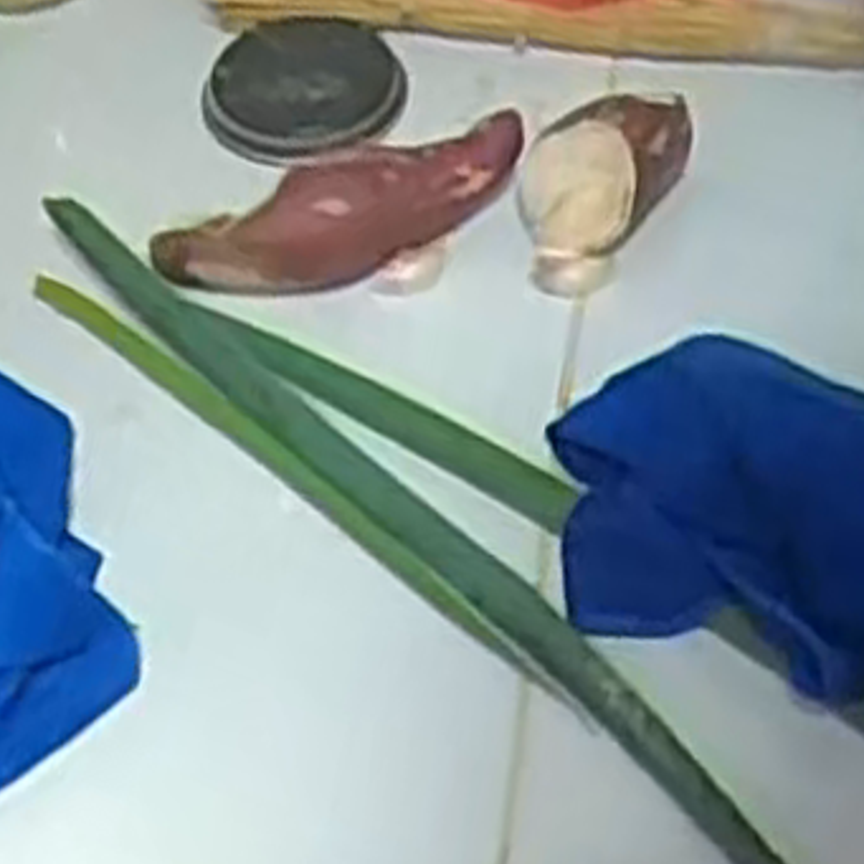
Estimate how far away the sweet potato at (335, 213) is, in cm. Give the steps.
Opposite edges: (152, 265), (521, 154)
Actual span: about 14.4 cm
Apparent span = sqrt((521 - 152)^2 + (265 - 154)^2) = 385 px
Focal length: about 1870 px
Depth = focal length * actual span / apparent span = 1870 * 14.4 / 385 = 69.9 cm
